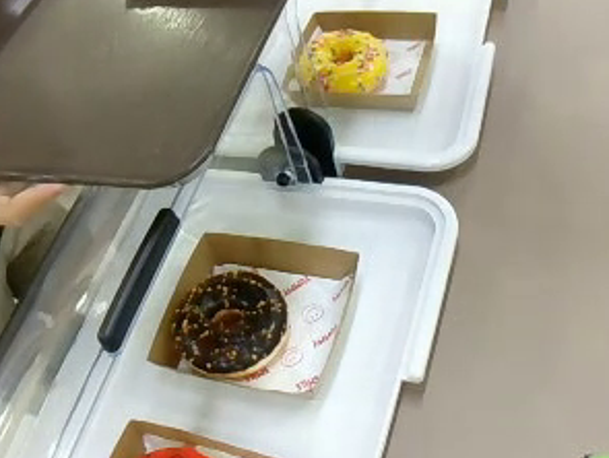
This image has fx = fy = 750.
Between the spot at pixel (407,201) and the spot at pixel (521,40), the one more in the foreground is the spot at pixel (407,201).
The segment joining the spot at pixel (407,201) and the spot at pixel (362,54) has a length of 0.196 m.
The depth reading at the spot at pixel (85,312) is 0.411 m.
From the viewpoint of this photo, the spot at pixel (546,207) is 0.631 m away.
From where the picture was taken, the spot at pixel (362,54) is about 0.750 m away.
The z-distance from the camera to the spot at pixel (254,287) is 0.600 m.
